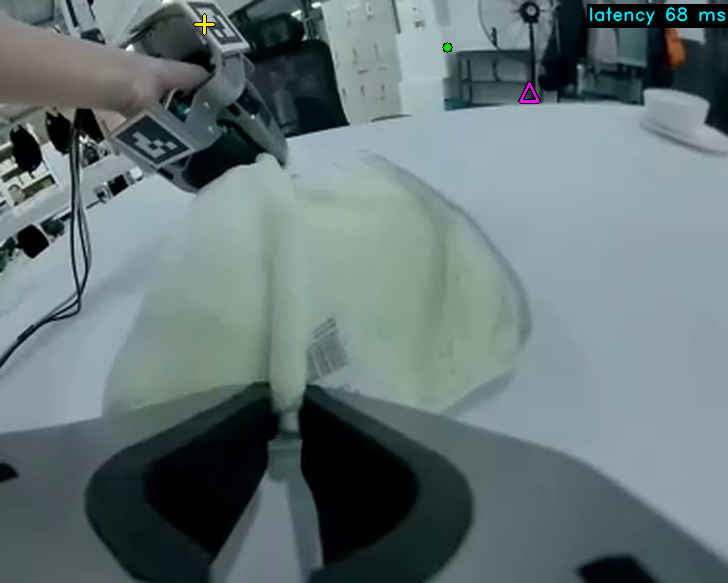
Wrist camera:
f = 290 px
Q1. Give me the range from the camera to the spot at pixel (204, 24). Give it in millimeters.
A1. 147 millimetres

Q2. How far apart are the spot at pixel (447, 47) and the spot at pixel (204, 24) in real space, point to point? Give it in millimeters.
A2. 3122 millimetres

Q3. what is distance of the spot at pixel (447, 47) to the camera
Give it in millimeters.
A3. 2268 millimetres

